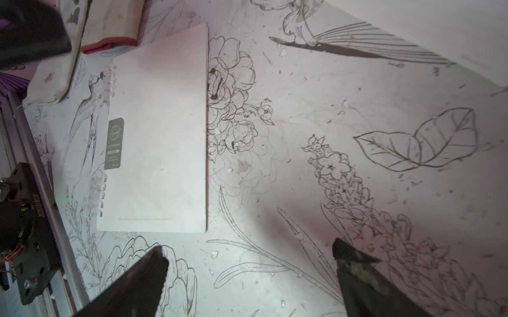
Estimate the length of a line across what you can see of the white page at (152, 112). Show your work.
Real size ~ 21.7 cm
Edge pixels: (151, 231), (153, 43)
Apparent size = sqrt((153 - 151)**2 + (231 - 43)**2) = 188 px
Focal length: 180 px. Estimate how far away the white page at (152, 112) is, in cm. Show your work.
Distance = focal length * real size / apparent size = 180 * 21.7 / 188 = 20.8 cm
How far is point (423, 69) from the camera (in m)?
0.12
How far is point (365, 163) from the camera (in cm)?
12.7
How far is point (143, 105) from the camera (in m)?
0.22
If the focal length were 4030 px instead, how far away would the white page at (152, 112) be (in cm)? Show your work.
Distance = focal length * real size / apparent size = 4030 * 21.7 / 188 = 465.2 cm
